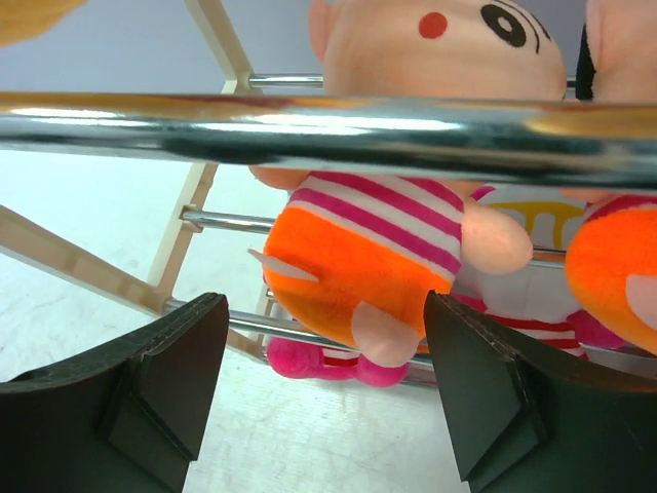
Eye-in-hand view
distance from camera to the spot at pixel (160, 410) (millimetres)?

91 millimetres

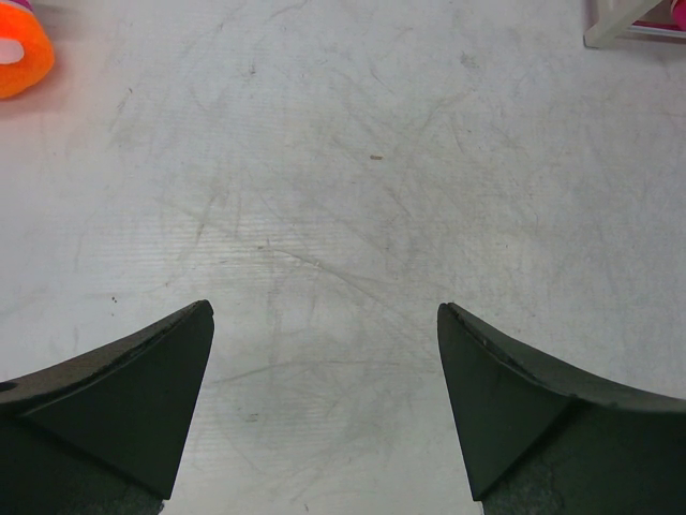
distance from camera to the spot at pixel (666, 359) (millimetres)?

389 millimetres

